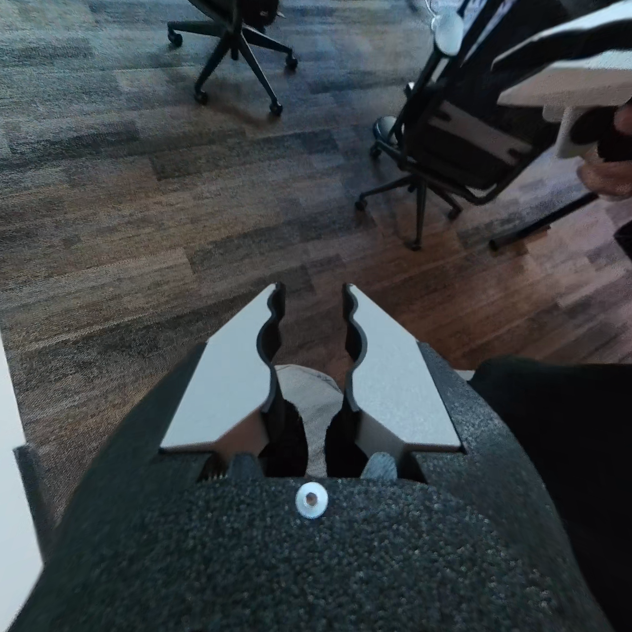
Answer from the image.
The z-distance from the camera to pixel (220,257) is 125 centimetres.
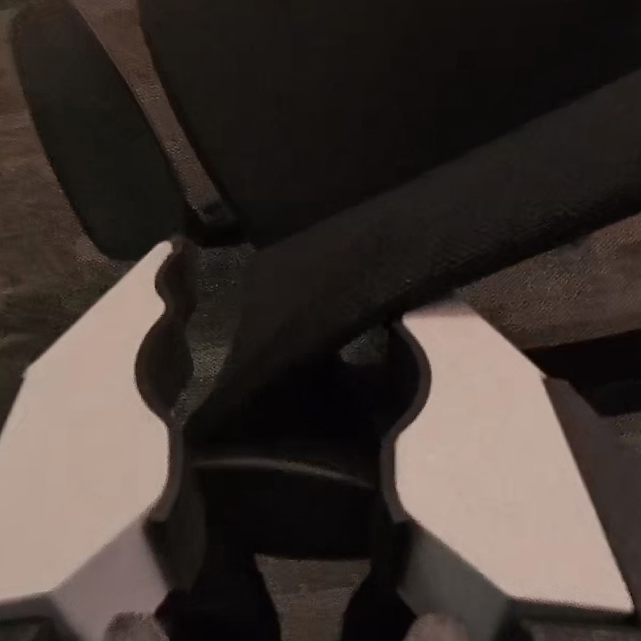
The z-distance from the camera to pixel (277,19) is 56 centimetres.
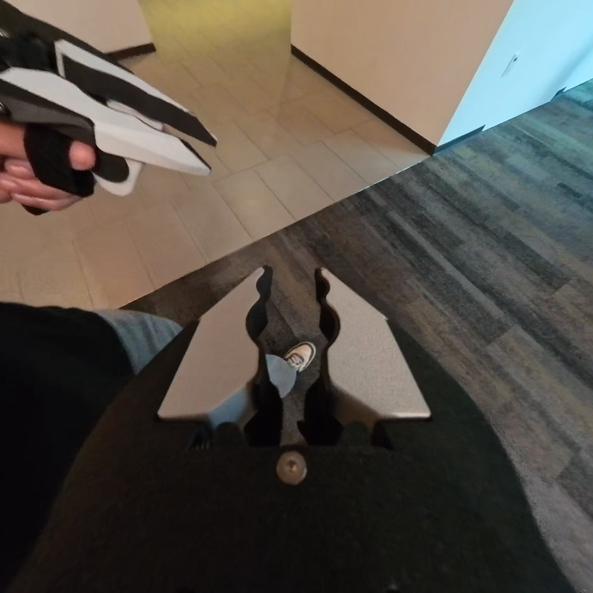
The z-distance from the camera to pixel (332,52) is 223 centimetres.
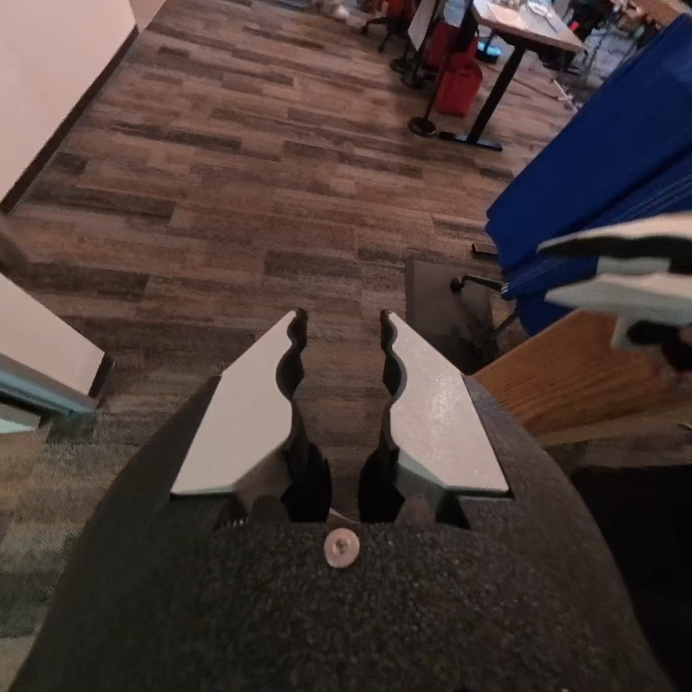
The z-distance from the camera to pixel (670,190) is 73 centimetres.
